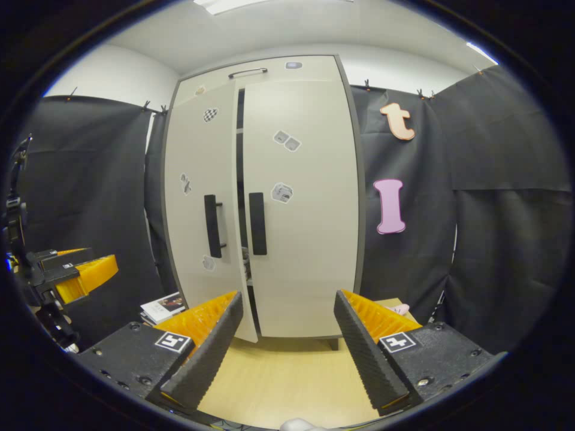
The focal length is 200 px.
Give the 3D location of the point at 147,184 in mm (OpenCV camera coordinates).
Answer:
(-924, -238, 1003)

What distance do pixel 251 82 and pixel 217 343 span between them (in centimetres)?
55.9

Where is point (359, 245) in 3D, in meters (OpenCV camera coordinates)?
(0.166, 0.076, 0.413)

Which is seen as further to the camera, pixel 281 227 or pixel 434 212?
pixel 434 212

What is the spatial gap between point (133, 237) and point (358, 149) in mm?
1234

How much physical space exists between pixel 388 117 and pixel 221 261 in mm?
1121

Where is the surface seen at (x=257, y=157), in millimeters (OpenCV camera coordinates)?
(-61, -137, 378)

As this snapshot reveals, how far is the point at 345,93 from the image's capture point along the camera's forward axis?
0.37m

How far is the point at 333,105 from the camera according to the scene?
0.37 metres

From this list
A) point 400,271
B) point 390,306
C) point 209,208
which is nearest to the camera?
point 209,208

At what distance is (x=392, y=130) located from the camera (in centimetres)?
84.4

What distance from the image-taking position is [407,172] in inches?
33.55

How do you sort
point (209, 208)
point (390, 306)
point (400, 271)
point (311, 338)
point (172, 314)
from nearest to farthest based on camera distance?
point (209, 208) → point (311, 338) → point (172, 314) → point (390, 306) → point (400, 271)

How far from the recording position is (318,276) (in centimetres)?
41.6

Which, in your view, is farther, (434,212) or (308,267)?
(434,212)

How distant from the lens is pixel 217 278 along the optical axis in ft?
1.35

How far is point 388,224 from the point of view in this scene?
91.3 centimetres

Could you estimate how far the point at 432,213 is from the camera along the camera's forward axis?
0.84 metres

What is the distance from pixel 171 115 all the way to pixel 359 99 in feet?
3.22

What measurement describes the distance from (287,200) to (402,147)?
866 millimetres

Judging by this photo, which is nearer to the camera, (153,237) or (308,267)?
(308,267)

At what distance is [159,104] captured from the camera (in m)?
0.95

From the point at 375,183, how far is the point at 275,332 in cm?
87.6
